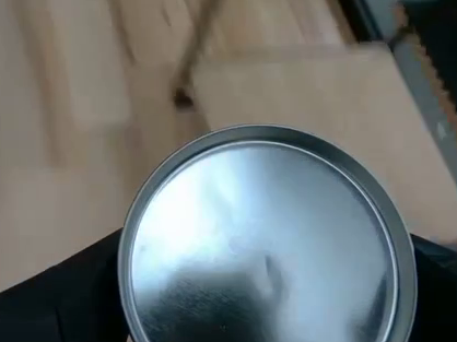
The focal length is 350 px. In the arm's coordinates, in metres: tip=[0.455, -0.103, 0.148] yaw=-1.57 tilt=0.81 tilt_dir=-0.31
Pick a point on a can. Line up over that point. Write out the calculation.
Can: at (268, 246)
Spot straight below the gripper: (260, 232)
Offset right in the picture ≈ -0.008 m (measured in the arm's xy plane; from this camera angle, the point appears right of the landing spot)
Offset up in the picture ≈ -0.009 m
Picture right, in the arm's axes = (cos(yaw), sin(yaw)) = (cos(-1.57), sin(-1.57)) = (0.001, -1.000)
Picture up, in the arm's axes = (-sin(yaw), cos(yaw)) = (1.000, 0.001)
Move = offset right × picture right + offset up × picture up = -0.008 × (0.001, -1.000) + (-0.009) × (1.000, 0.001) = (-0.009, 0.008) m
Goal = tip + move = (0.455, -0.103) + (-0.009, 0.008) = (0.446, -0.095) m
Length of the move = √((-0.009)² + 0.008²) = 0.012 m
Already lined up (within 0.02 m)? 0.012 < 0.02, so yes
